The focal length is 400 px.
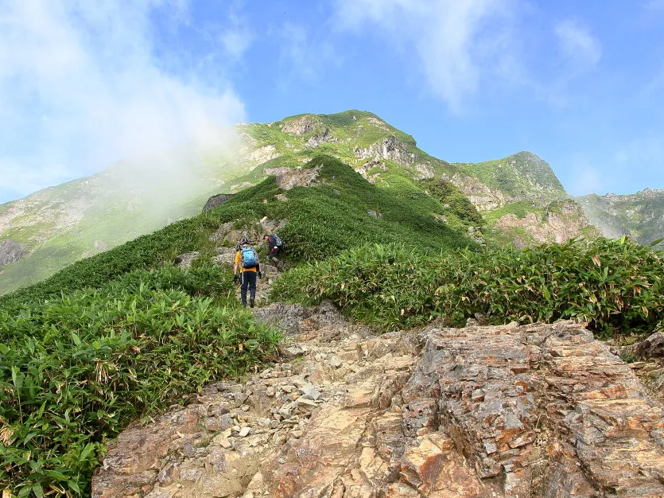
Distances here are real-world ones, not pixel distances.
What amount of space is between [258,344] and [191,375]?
1067 mm

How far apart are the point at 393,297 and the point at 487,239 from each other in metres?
45.8

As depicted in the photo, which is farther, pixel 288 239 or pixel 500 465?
pixel 288 239

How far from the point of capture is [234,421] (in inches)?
160

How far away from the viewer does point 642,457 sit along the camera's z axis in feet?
8.72

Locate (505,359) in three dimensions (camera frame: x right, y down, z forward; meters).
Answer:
(1.57, 1.01, 3.80)

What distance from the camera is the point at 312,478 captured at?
10.2 ft

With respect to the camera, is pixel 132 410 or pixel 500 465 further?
pixel 132 410

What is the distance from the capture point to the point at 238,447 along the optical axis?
3696 mm

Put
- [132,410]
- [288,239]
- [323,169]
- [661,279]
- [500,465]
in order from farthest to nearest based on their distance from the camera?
1. [323,169]
2. [288,239]
3. [661,279]
4. [132,410]
5. [500,465]

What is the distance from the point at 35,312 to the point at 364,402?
5644 millimetres

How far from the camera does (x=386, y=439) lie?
3290 millimetres

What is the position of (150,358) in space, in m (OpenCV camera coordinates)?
(-2.14, 1.29, 4.57)

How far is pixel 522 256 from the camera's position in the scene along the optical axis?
6.54 meters

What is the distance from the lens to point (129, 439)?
3.84m

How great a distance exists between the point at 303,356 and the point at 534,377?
10.2 ft

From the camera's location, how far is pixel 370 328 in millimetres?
7705

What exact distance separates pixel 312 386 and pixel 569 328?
2.74 meters

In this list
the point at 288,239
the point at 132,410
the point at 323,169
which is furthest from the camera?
the point at 323,169

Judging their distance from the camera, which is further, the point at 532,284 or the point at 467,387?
the point at 532,284

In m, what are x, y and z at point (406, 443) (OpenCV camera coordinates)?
(0.57, 1.50, 3.13)

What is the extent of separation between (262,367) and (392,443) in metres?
2.49

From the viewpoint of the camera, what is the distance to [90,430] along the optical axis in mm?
3860
